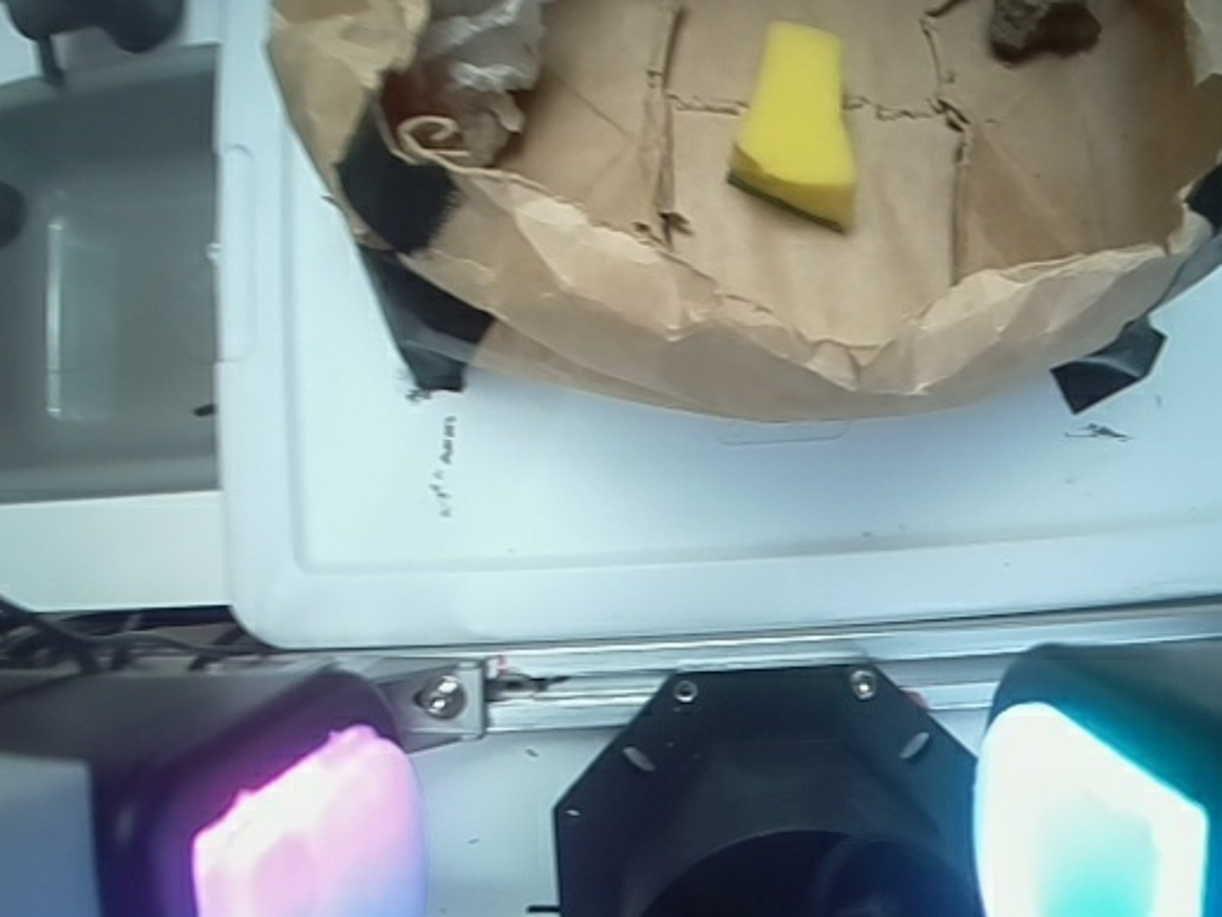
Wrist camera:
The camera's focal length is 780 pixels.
1. Determine whether the green sponge is narrower than 2cm. Write 1 for yes and 0 for no.
0
2. Estimate the camera's range to the white board.
27.7cm.
3. What's the physical length of the green sponge?
6.1cm.
